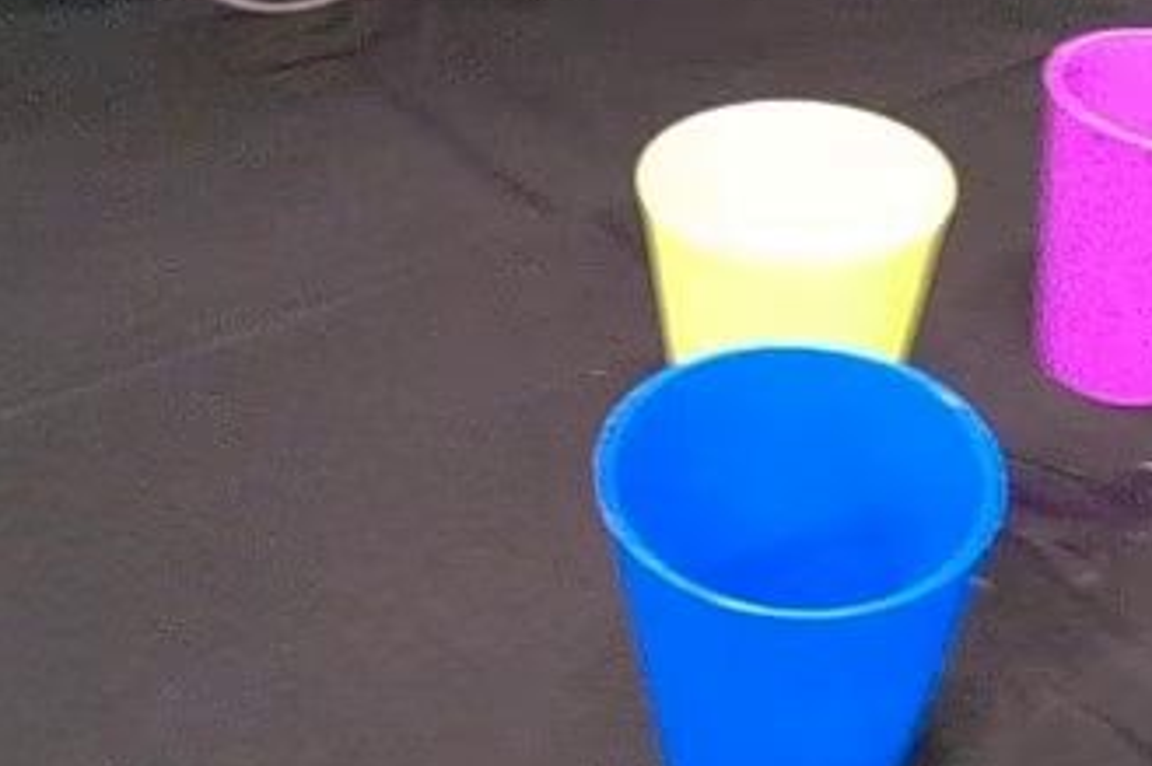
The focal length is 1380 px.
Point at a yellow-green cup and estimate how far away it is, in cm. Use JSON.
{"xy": [856, 208], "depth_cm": 30.4}
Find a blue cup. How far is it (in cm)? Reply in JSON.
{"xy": [800, 498], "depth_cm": 26.0}
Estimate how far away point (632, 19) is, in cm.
52.7
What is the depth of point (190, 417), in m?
0.340
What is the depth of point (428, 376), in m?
0.359
